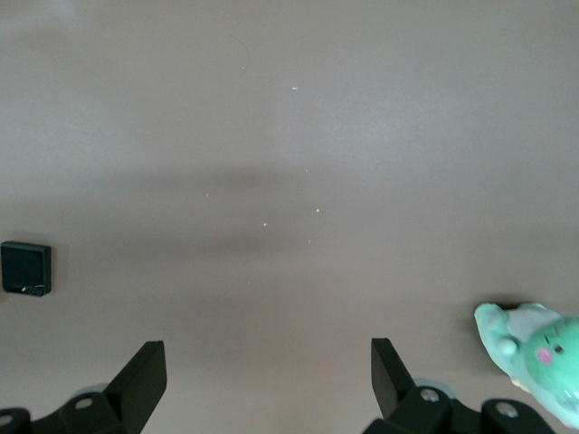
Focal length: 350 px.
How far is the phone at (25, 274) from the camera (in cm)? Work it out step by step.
Actual span ≈ 8.7 cm
Opposite edges: (25, 242), (25, 294)
Span in the image = 294 − 242 = 52 px
Distance = focal length × actual span ÷ span in the image = 350 × 8.7 ÷ 52 = 58.6 cm
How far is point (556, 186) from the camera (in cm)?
49.9
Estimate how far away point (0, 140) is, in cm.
53.7
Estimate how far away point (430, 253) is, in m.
0.530
